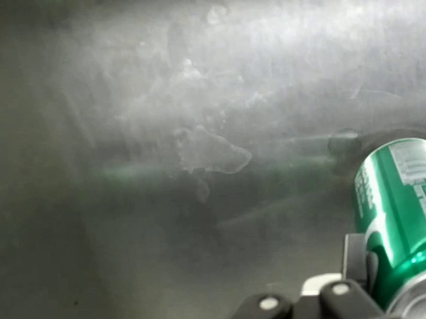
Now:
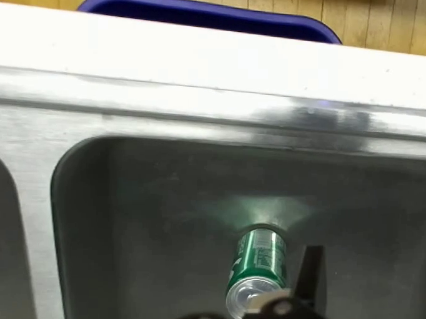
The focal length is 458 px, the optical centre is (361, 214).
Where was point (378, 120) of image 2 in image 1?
out of view
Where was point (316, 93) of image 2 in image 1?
out of view
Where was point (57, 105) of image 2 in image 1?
out of view
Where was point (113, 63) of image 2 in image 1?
out of view
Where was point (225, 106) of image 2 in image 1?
out of view
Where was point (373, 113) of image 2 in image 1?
out of view
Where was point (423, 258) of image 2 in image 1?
out of view
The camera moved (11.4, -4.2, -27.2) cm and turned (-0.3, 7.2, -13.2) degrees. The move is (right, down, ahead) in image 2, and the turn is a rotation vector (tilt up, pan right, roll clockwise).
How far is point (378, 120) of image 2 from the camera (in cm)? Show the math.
Match in image 1: out of view, so can't triangulate
Estimated depth ≈ 34.8 cm
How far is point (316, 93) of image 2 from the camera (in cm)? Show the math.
Match in image 1: out of view, so can't triangulate
Estimated depth ≈ 33.8 cm
